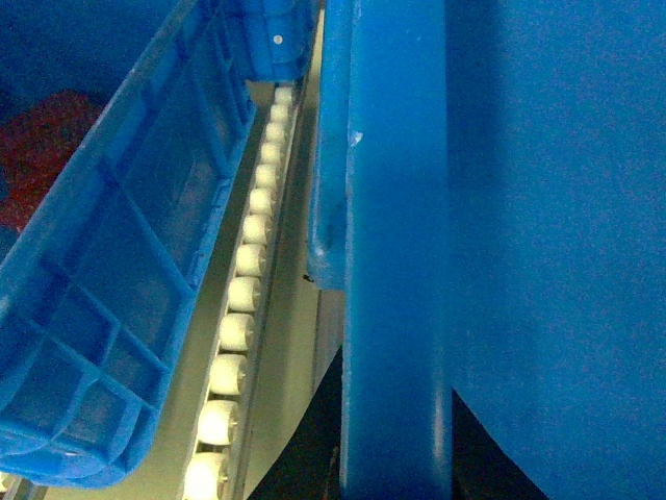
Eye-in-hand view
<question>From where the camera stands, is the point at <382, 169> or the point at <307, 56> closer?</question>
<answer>point at <382, 169></answer>
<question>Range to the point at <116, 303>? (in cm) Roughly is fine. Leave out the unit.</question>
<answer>25</answer>
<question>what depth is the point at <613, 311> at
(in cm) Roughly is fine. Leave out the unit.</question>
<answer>21</answer>
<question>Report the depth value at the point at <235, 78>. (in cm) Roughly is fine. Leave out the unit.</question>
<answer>44</answer>
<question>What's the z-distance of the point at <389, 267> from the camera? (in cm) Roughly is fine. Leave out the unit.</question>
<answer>6</answer>
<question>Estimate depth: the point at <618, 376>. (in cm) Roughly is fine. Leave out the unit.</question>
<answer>20</answer>
